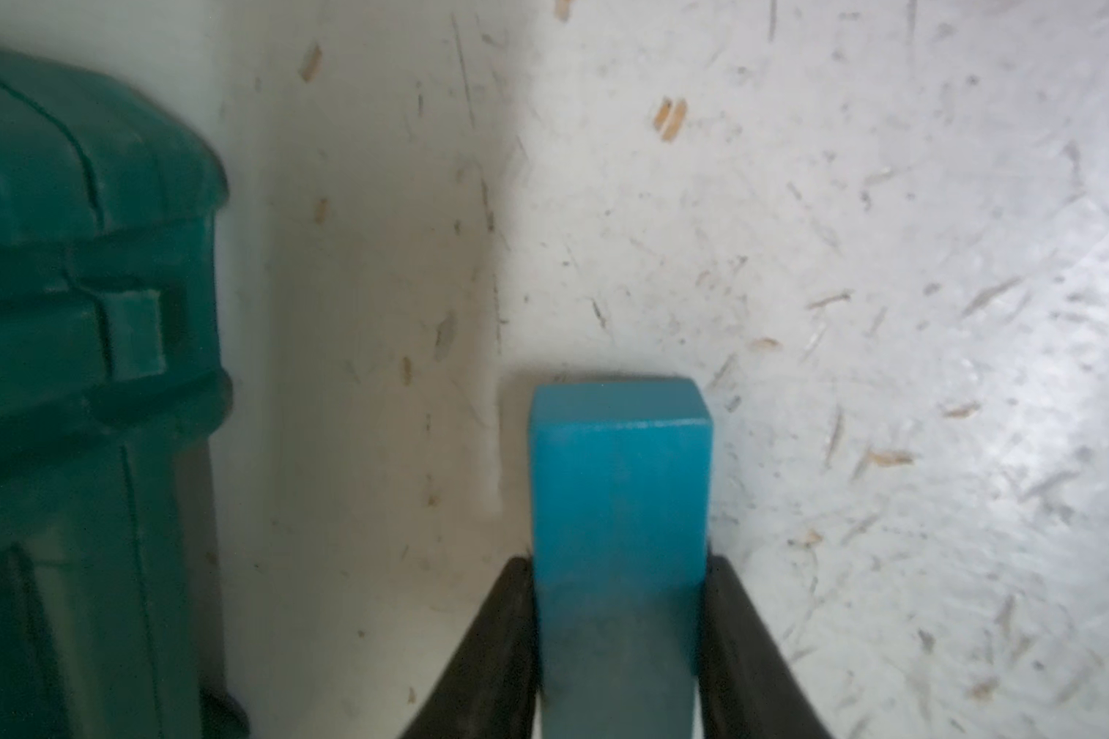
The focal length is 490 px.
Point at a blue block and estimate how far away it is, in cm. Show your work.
Position in the image: (617, 439)
Opposite edges: (534, 562), (705, 562)
Size in the image = 705 − 534 = 171 px
True size ≈ 2.8 cm
Distance from the camera = focal length × true size ÷ size in the image = 490 × 2.8 ÷ 171 = 8.0 cm
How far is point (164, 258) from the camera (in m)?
0.098
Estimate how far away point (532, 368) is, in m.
0.099
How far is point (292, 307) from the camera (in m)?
0.110
